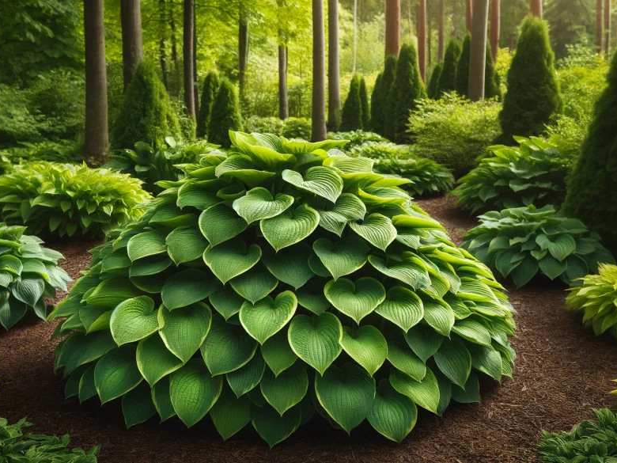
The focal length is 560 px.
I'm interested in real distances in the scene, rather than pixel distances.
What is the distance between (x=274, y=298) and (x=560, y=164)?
5.16 meters

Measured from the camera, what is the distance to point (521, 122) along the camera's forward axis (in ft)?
29.6

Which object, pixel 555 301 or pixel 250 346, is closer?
pixel 250 346

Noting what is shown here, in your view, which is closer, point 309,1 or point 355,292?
point 355,292

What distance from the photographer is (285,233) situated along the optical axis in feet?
8.66

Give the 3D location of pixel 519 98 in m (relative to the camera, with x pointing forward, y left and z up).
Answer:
(9.02, -3.33, 2.10)

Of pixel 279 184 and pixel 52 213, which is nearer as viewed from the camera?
pixel 279 184

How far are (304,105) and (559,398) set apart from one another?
102 feet

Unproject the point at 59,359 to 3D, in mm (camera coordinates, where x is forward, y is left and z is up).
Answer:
(2891, 1312, -676)

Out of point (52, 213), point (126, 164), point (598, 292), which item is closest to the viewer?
point (598, 292)

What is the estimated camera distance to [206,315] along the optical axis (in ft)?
8.55

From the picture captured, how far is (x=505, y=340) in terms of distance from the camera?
3.27 m

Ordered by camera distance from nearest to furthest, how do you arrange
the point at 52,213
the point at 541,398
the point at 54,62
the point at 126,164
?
the point at 541,398 < the point at 52,213 < the point at 126,164 < the point at 54,62

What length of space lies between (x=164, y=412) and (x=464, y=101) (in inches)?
435

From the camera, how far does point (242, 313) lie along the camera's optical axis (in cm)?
253

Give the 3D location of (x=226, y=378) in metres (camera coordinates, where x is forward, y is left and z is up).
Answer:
(2.53, 0.37, -0.67)

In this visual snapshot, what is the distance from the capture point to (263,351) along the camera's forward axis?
253 centimetres

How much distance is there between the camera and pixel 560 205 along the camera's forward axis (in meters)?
6.63

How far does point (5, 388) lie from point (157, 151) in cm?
548

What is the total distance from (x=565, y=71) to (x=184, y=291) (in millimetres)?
12368

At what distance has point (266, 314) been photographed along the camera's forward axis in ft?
8.35

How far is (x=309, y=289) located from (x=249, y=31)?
72.6ft

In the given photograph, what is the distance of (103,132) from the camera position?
27.9 ft
